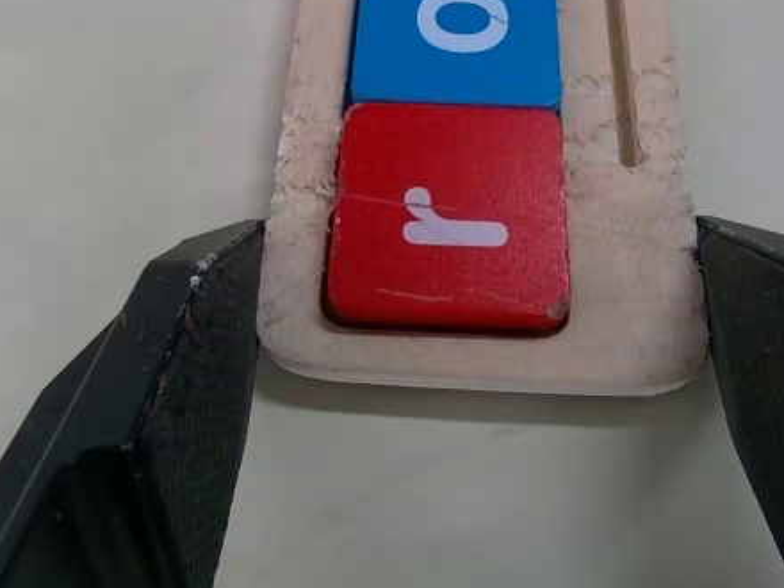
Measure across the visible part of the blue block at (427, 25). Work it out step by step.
Actual size ≈ 3.0 cm
Edges: (358, 24), (556, 29)
Apparent size = √((556 - 358)² + (29 - 24)²) = 198 px
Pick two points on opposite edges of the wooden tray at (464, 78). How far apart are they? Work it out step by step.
Actual size ≈ 5.9 cm
Edges: (289, 78), (672, 78)
Apparent size = 672 - 289 = 383 px
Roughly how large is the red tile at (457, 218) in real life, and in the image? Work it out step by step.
Actual size ≈ 3.1 cm
Edges: (335, 214), (565, 223)
Apparent size = √((565 - 335)² + (223 - 214)²) = 230 px
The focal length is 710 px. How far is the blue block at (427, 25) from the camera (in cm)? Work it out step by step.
Depth = focal length × actual size / apparent size = 710 × 3.0 / 198 = 10.8 cm
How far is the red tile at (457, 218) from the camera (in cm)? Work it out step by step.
Depth = focal length × actual size / apparent size = 710 × 3.1 / 230 = 9.6 cm
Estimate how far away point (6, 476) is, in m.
0.058
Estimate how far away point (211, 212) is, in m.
0.106
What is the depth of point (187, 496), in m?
0.069
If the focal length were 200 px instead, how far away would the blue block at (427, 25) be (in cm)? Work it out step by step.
Depth = focal length × actual size / apparent size = 200 × 3.0 / 198 = 3.0 cm
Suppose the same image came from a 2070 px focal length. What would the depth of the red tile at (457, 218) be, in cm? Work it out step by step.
Depth = focal length × actual size / apparent size = 2070 × 3.1 / 230 = 27.9 cm
